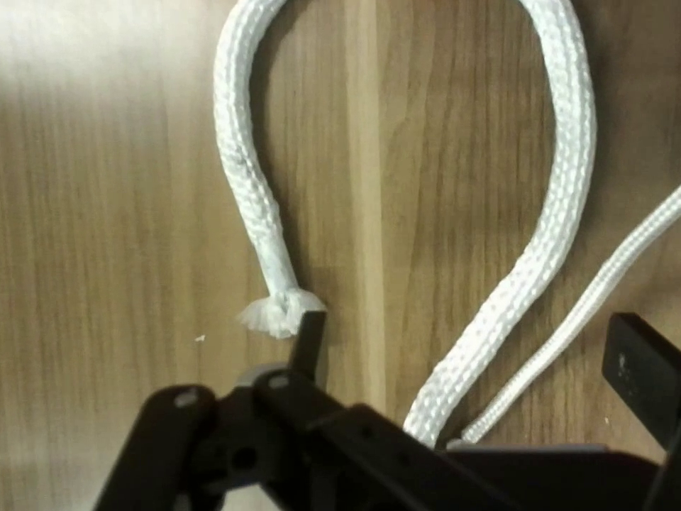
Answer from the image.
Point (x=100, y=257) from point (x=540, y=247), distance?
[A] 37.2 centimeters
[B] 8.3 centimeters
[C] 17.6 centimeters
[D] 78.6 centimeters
C
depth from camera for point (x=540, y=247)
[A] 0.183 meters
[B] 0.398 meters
A
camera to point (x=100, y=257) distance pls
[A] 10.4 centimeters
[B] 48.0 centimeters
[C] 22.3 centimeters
C
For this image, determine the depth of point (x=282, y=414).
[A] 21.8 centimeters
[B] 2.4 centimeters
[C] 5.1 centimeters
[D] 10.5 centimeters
D
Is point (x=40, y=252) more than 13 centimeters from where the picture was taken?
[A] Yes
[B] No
A
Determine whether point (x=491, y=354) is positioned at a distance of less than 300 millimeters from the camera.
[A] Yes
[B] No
A
